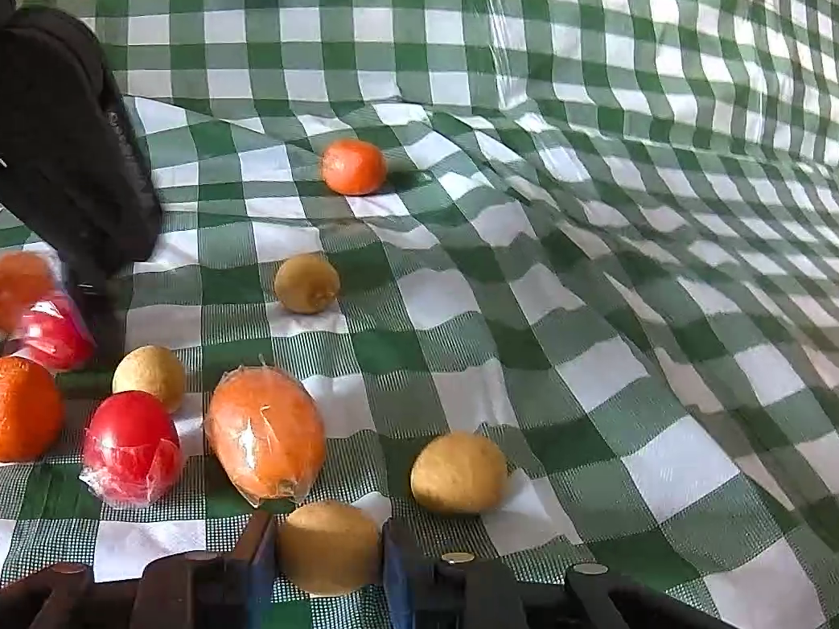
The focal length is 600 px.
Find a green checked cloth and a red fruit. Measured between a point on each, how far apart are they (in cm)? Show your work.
Green checked cloth: at (639, 255), depth ≈ 30.0 cm
Red fruit: at (129, 447), depth ≈ 16.5 cm
Gap across the image ≈ 24.7 cm
Depth gap = 30.0 - 16.5 = 13.5 cm
Straight-line distance = √(gap across the image² + depth gap²) = √(24.7² + 13.5²) = 28.1 cm
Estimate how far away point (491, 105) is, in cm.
45.3
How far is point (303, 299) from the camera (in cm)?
25.0
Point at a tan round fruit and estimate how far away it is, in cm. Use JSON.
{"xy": [326, 545], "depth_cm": 13.2}
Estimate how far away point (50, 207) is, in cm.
15.5
